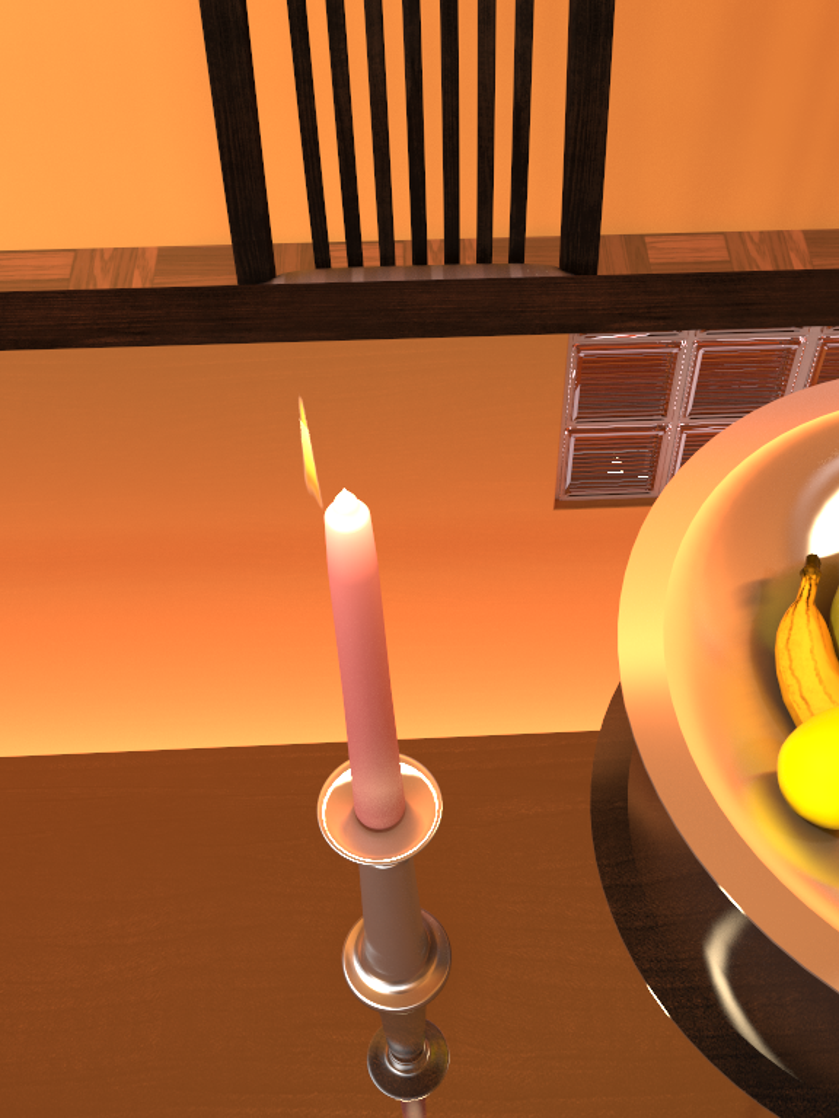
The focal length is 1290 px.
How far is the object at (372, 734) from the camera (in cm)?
38.8
